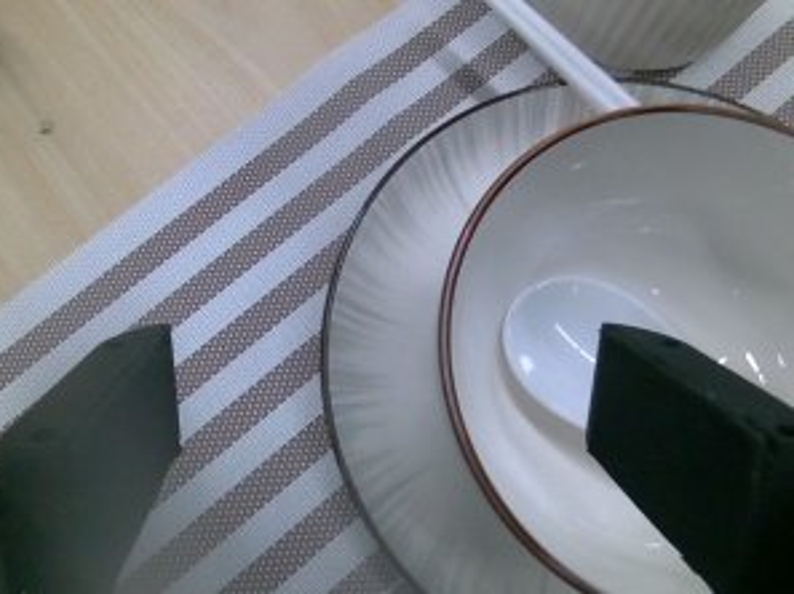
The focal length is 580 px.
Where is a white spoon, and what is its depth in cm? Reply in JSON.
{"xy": [554, 343], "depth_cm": 17.1}
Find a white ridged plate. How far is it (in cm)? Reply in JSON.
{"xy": [388, 389], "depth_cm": 18.8}
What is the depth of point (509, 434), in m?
0.17
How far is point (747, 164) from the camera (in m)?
0.14
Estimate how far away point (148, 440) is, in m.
0.08
